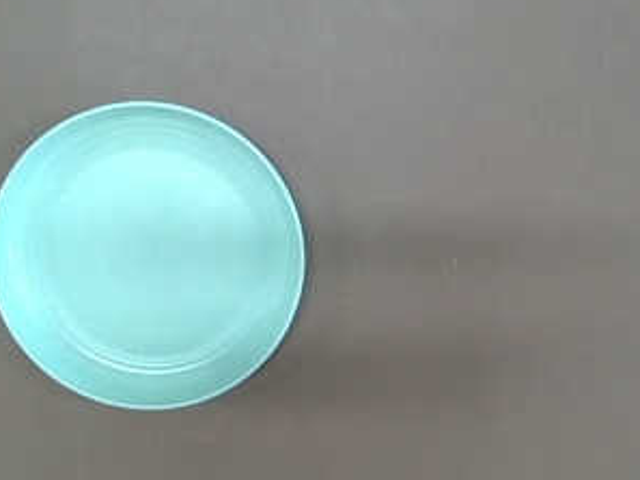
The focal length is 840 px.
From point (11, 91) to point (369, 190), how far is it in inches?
9.34

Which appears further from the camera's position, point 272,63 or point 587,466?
point 587,466

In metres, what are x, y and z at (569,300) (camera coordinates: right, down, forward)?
(0.169, 0.041, 0.563)

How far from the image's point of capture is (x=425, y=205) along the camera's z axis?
550 mm

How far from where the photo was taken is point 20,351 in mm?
559

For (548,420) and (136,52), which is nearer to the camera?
(136,52)

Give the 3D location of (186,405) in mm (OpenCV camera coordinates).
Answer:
(-86, 107, 540)

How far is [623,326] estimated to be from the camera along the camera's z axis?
567mm

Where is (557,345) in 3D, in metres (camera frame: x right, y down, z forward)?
(0.162, 0.072, 0.568)

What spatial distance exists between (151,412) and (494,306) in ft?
0.799

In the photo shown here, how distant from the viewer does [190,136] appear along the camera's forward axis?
529mm

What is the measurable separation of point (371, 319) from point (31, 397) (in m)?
0.237

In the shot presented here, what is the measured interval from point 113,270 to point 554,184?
0.296 m

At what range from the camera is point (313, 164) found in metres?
0.544

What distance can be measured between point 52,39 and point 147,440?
27.3 centimetres

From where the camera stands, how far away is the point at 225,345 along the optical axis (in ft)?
1.805

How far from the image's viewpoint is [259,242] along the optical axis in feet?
1.784

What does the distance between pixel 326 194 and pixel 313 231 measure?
0.084 ft

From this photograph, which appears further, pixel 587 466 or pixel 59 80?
pixel 587 466

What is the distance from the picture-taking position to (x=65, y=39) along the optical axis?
1.724 ft

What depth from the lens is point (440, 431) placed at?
0.576 m
